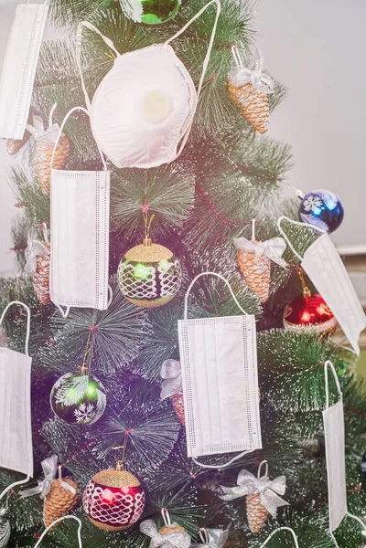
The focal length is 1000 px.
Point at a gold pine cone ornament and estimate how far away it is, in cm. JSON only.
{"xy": [48, 149], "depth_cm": 129.9}
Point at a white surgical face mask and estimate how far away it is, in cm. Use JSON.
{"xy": [79, 237], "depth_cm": 125.0}
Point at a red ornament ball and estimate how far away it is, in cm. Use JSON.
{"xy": [113, 500], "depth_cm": 125.2}
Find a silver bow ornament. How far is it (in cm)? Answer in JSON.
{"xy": [259, 489], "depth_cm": 132.6}
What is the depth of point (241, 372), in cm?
127.9
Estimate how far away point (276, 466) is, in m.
1.367
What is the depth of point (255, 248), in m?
1.305
